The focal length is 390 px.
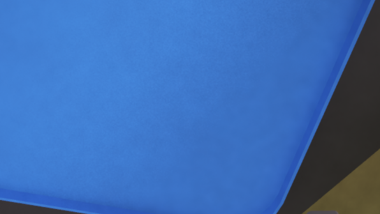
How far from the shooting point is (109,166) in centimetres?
34.5

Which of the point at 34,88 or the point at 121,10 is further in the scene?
the point at 34,88

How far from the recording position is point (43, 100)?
313 mm

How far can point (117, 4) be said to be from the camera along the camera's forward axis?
0.274 m

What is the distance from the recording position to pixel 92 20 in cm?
28.0

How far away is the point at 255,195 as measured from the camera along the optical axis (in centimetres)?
36.0

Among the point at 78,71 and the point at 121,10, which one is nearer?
the point at 121,10

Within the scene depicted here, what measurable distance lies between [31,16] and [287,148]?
8.92 inches

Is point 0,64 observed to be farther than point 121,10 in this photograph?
Yes

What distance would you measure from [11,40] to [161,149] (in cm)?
14.5

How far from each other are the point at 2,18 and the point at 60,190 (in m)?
0.161

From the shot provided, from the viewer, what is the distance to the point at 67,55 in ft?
0.963

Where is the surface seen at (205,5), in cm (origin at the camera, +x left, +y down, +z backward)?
(-1.1, -7.1, -27.4)

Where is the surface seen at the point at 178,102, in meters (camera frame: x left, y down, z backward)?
(0.009, -0.004, -0.313)

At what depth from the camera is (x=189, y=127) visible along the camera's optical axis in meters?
0.324

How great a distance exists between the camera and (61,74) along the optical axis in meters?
0.301

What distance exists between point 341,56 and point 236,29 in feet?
0.264

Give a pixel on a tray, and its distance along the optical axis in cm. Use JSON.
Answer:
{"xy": [162, 97], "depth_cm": 31.0}
